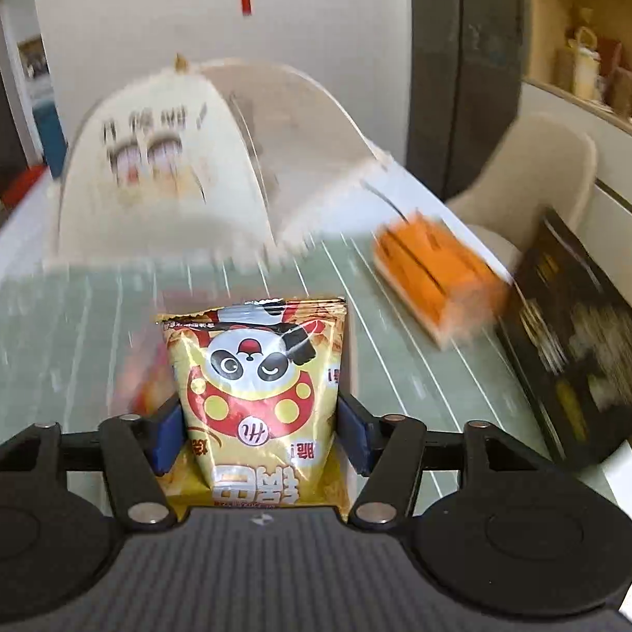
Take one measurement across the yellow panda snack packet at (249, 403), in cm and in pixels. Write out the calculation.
Real span ≈ 4.7 cm
Edge pixels: (180, 404), (336, 402)
Span in pixels = √((336 − 180)² + (404 − 402)²) = 156 px
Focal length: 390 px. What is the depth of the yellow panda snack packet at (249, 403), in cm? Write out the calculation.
Distance from the camera = focal length × real span ÷ span in pixels = 390 × 4.7 ÷ 156 = 11.8 cm
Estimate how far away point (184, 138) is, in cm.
52.1
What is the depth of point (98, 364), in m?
0.419
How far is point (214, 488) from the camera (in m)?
0.108
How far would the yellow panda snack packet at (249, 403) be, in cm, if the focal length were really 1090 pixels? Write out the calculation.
Distance from the camera = focal length × real span ÷ span in pixels = 1090 × 4.7 ÷ 156 = 32.8 cm
